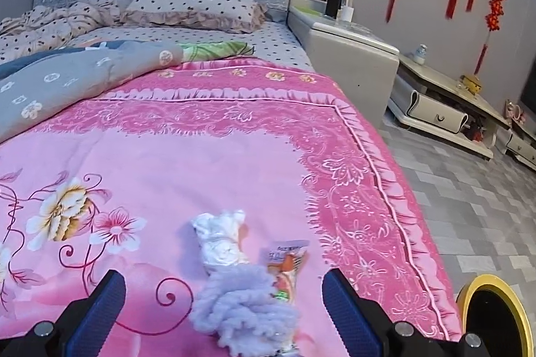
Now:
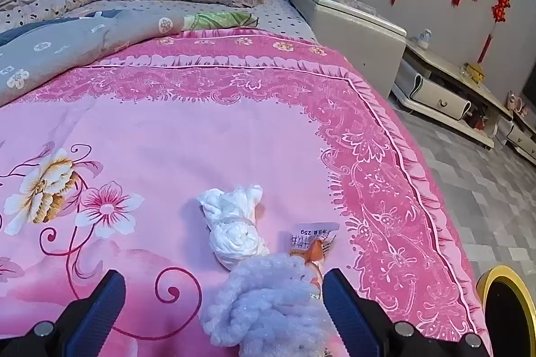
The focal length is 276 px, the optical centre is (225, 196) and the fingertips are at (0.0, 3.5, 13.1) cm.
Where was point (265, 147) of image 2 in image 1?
[252, 175]
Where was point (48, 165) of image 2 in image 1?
[64, 192]
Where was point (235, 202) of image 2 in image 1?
[221, 224]
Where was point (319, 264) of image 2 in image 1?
[289, 274]
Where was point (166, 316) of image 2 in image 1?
[164, 316]
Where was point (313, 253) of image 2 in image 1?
[285, 265]
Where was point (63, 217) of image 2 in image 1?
[79, 236]
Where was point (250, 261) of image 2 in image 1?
[223, 269]
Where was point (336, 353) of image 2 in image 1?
[304, 348]
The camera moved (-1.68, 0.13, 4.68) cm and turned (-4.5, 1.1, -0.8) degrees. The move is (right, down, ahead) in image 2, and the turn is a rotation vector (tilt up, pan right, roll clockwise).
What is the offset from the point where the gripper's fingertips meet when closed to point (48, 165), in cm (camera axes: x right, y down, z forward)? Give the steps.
In image 1: (64, 192)
Lens distortion: too large to triangulate
Depth by eye ~ 25.4 cm
Right of the camera ~ -19.2 cm
Down from the camera ~ -3.4 cm
Offset = (right, down, depth) - fingertips = (-19.2, -3.4, 25.4) - (0.0, 3.5, 13.1) = (-19.2, -6.9, 12.3) cm
If I closed now, would that point be between the fingertips? no
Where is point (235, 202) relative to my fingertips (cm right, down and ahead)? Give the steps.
In image 1: (221, 224)
Lens distortion: small
With the camera's turn undone = (221, 224) rotated by (4.5, -1.1, 0.8) degrees = (215, 202)
Parallax in x = 215 - 235 = -20 px
Pixels from centre = 215 - 225 = -10 px
Depth = (focal length * move right - pixels from centre * move ahead) / parallax = (276 * (-1.68) - (-10) * 4.68) / (-20) = (-463.68 - (-46.8)) / (-20) = -416.88 / (-20) = 20.8 cm
Right of the camera = (x - centre x) * depth / focal length = (235 - 225) * 20.8 / 276 = 0.8 cm
Down from the camera = (y - centre y) * depth / focal length = (202 - 196) * 20.8 / 276 = 0.5 cm
Offset = (right, down, depth) - fingertips = (0.8, 0.5, 20.8) - (0.0, 3.5, 13.1) = (0.8, -3.0, 7.7) cm
If I closed now, would that point be between the fingertips? no
